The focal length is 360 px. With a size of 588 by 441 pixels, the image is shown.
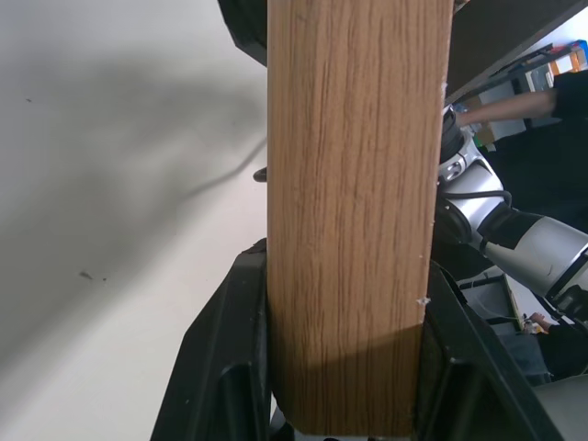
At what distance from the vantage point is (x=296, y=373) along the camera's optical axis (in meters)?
0.07

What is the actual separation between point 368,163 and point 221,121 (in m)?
0.26

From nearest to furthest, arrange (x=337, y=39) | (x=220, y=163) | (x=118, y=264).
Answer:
(x=337, y=39)
(x=118, y=264)
(x=220, y=163)

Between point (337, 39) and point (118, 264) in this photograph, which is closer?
point (337, 39)

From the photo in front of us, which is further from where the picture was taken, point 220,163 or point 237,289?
point 220,163

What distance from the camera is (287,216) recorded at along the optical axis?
6.8 cm

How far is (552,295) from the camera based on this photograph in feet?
1.03

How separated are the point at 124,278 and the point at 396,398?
0.17 m

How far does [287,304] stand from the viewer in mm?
69

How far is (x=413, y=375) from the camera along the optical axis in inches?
2.76

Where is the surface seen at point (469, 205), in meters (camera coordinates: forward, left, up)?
(0.332, -0.161, 0.016)

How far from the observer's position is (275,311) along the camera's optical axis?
0.07m

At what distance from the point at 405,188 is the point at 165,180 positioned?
7.93 inches

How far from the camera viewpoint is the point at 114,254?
195 mm

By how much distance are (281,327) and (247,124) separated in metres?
0.28

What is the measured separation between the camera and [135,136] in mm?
224

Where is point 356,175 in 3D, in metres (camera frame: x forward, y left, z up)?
(0.065, -0.011, 0.009)

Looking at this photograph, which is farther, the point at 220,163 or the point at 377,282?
the point at 220,163

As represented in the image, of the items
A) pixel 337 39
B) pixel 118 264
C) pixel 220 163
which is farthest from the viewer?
pixel 220 163

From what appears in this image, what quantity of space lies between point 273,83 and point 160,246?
0.17m

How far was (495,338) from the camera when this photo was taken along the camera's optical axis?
6.3 cm

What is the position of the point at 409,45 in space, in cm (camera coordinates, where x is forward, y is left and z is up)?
(6.2, -2.0, 3.1)

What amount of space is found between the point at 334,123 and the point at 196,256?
193 millimetres
